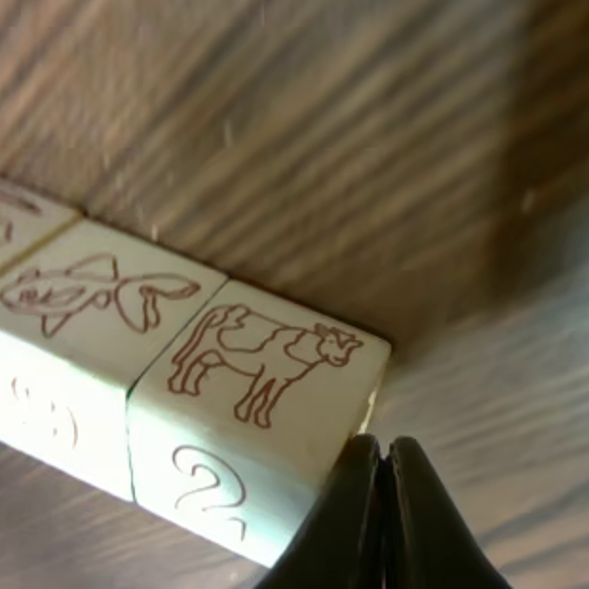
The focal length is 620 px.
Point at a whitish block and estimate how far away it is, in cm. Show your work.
Pixel: (247, 405)
Edges: (186, 528), (297, 307)
Size in pixels = √((297 - 186)² + (528 - 307)²) = 247 px
Actual size ≈ 3.9 cm
Distance = focal length · actual size / size in pixels = 620 · 3.9 / 247 = 9.8 cm
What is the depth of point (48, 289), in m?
0.098
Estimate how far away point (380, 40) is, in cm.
7.9
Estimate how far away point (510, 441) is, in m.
0.108
